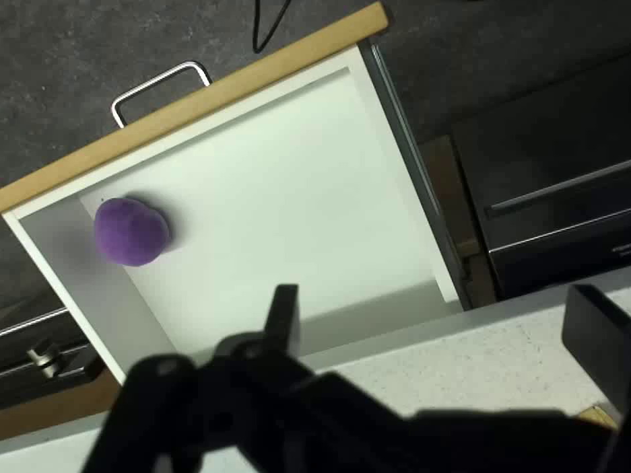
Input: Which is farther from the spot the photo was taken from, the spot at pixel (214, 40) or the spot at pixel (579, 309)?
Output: the spot at pixel (214, 40)
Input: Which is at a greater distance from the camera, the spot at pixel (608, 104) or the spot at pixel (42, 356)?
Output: the spot at pixel (42, 356)
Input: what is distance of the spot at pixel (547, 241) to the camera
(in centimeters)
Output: 40.4 cm
